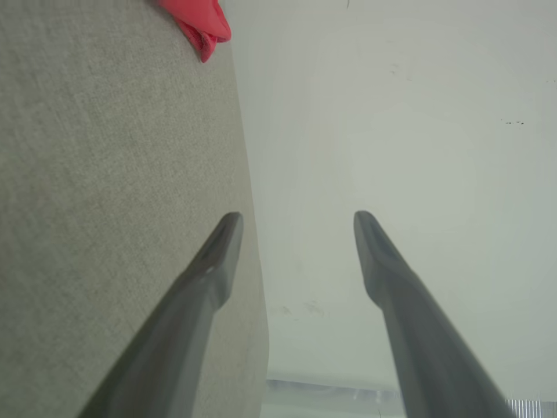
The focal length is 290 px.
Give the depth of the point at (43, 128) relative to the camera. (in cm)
11.9 cm
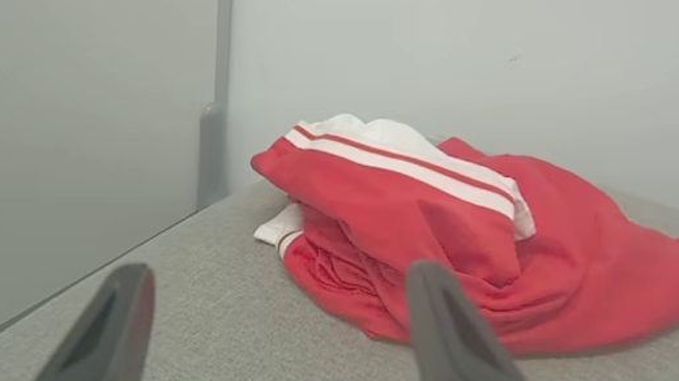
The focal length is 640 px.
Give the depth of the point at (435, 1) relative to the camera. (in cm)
74.6 cm
